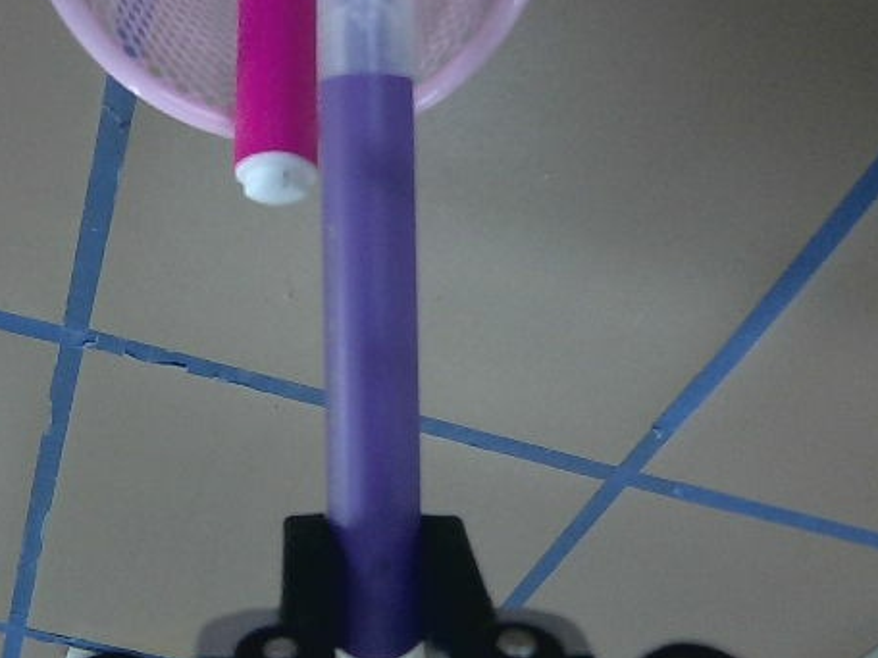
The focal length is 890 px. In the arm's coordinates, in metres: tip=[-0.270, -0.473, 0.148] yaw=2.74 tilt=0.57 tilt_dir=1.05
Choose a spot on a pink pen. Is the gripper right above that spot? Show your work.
Pink pen: at (274, 106)
Where the gripper would land: (372, 568)
Gap right in the image: about -0.021 m
Gap up in the image: about 0.069 m
Image right, in the arm's axes = (cos(yaw), sin(yaw)) = (cos(2.74), sin(2.74)) = (-0.920, 0.391)
Image up, in the arm's axes = (-sin(yaw), cos(yaw)) = (-0.391, -0.920)
Move = gap right * image right + gap up * image up = -0.021 * (-0.920, 0.391) + 0.069 * (-0.391, -0.920) = (-0.008, -0.072) m
New position = tip + move = (-0.270, -0.473) + (-0.008, -0.072) = (-0.278, -0.545) m
Length of the move = sqrt((-0.008)^2 + (-0.072)^2) = 0.072 m
Lined up (within 0.02 m)? 0.072 >= 0.02, so no
